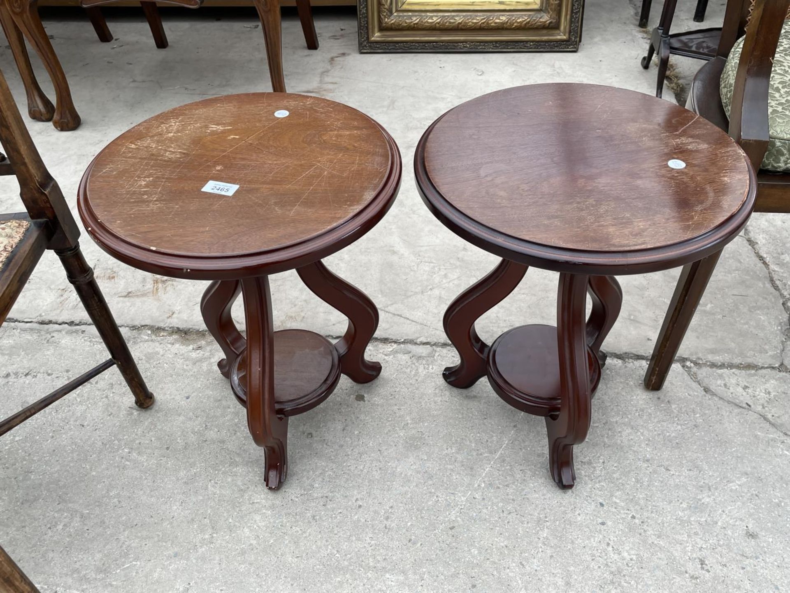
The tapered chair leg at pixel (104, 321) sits 1.33 metres from the camera.
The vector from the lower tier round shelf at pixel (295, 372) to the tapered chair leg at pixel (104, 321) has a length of 0.30 metres.
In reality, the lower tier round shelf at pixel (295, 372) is 0.18 metres wide.
